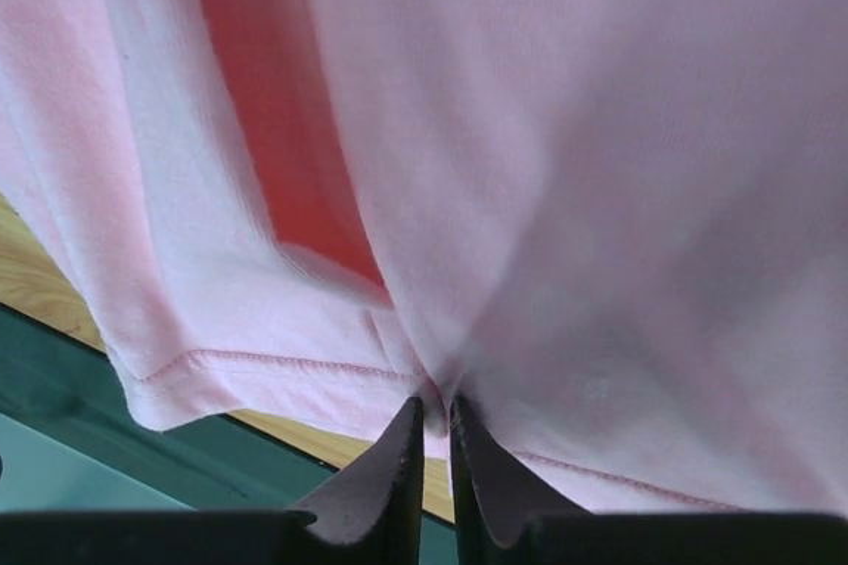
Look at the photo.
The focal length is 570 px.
so is the pink cloth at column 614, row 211 left of the tool tip or what
(Y/N)
Answer:
N
